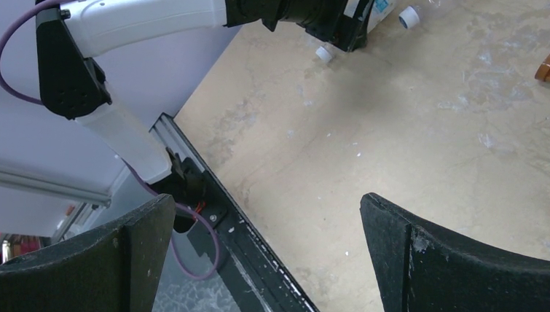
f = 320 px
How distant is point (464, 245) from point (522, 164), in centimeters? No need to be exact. roughly 43 cm
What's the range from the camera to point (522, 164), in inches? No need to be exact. It's 16 in away.
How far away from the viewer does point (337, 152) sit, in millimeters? Depth: 562 mm.
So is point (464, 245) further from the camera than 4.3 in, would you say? no
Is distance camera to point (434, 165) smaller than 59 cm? yes
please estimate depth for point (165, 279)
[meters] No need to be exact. 0.68 m from the camera.
